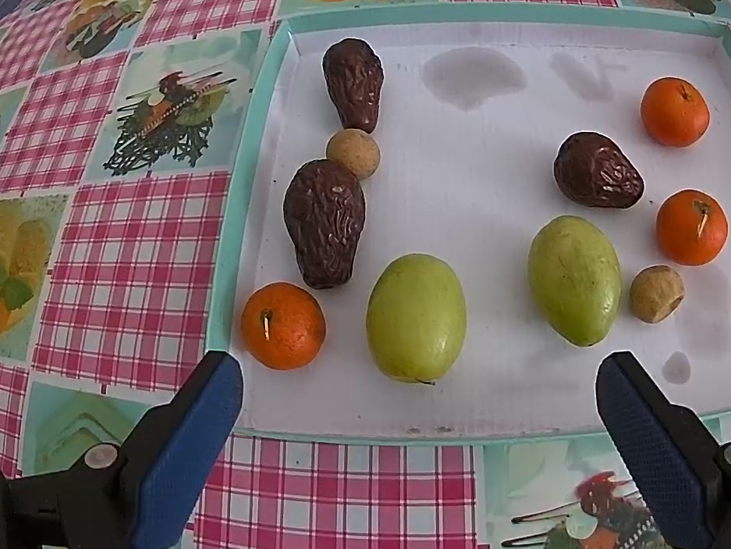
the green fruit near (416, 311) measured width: 1.5 inches
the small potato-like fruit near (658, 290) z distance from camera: 7.4 inches
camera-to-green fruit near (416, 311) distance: 6.9 inches
